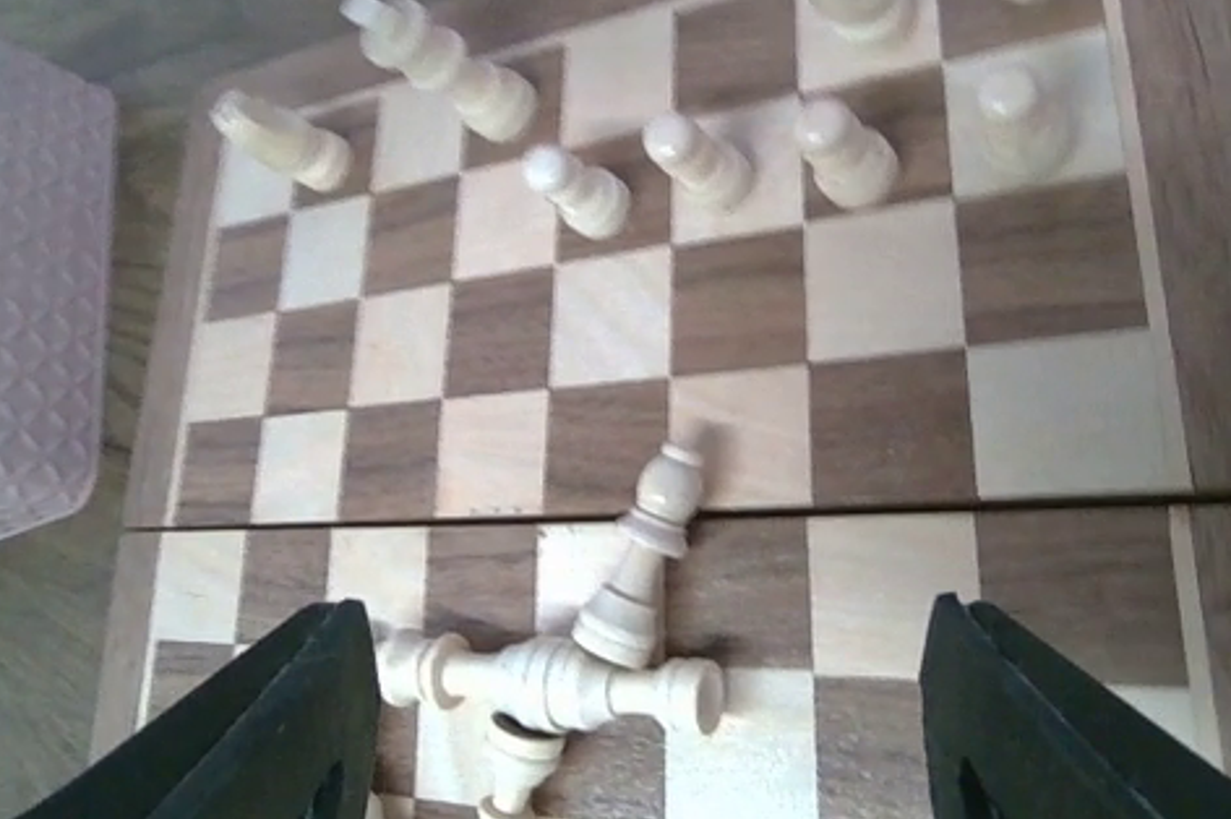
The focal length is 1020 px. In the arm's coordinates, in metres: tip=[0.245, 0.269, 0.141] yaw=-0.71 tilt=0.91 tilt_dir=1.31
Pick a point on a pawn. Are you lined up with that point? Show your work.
Pawn: at (854, 160)
Spot straight below the gripper: (929, 669)
Gap right in the picture ≈ -0.002 m
Gap up in the picture ≈ 0.092 m
Picture right, in the arm's axes = (cos(yaw), sin(yaw)) = (cos(-0.71), sin(-0.71)) = (0.758, -0.652)
Picture up, in the arm's axes = (-sin(yaw), cos(yaw)) = (0.652, 0.758)
Move = gap right × picture right + gap up × picture up = -0.002 × (0.758, -0.652) + 0.092 × (0.652, 0.758) = (0.058, 0.071) m
Goal = tip + move = (0.245, 0.269) + (0.058, 0.071) = (0.303, 0.340) m
Distance to move = √(0.058² + 0.071²) = 0.092 m
Lined up (within 0.02 m)? 0.092 ≥ 0.02, so no
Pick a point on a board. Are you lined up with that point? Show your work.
Board: at (408, 350)
Spot straight below the gripper: (929, 669)
Gap right in the picture ≈ -0.123 m
Gap up in the picture ≈ 0.075 m
Picture right, in the arm's axes = (cos(yaw), sin(yaw)) = (cos(-0.71), sin(-0.71)) = (0.758, -0.652)
Picture up, in the arm's axes = (-sin(yaw), cos(yaw)) = (0.652, 0.758)
Move = gap right × picture right + gap up × picture up = -0.123 × (0.758, -0.652) + 0.075 × (0.652, 0.758) = (-0.044, 0.137) m
Goal = tip + move = (0.245, 0.269) + (-0.044, 0.137) = (0.201, 0.406) m
Distance to move = √((-0.044)² + 0.137²) = 0.144 m
Lined up (within 0.02 m)? 0.144 ≥ 0.02, so no
